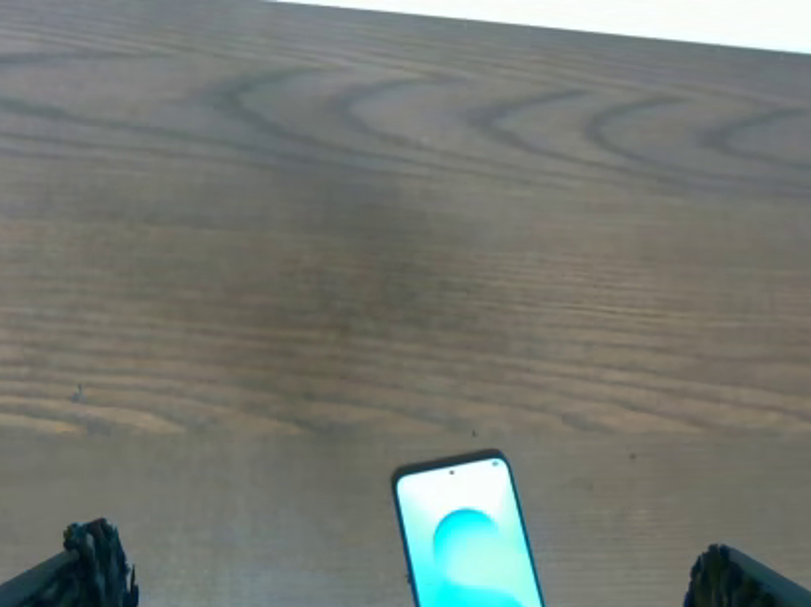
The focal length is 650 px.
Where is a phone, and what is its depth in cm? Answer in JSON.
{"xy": [467, 550], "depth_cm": 38.6}
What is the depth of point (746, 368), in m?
0.464
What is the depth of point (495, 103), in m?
0.511
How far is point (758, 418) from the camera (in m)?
0.453
